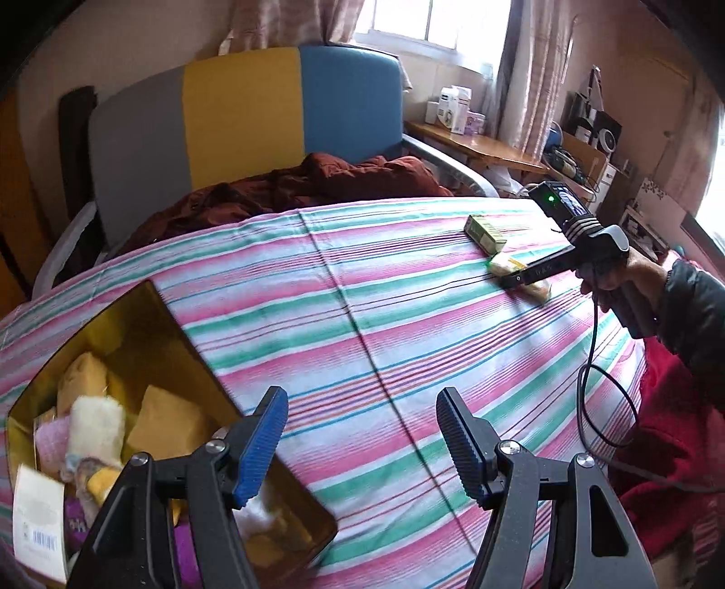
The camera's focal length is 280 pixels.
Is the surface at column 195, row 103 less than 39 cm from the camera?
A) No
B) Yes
A) No
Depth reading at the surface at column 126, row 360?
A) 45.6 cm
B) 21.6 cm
B) 21.6 cm
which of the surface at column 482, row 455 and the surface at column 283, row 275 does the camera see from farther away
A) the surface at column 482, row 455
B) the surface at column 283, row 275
B) the surface at column 283, row 275
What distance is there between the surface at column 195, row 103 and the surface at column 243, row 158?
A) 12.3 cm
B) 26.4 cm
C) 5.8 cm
B) 26.4 cm
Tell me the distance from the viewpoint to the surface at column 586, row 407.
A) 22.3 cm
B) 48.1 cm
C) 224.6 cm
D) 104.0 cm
A) 22.3 cm
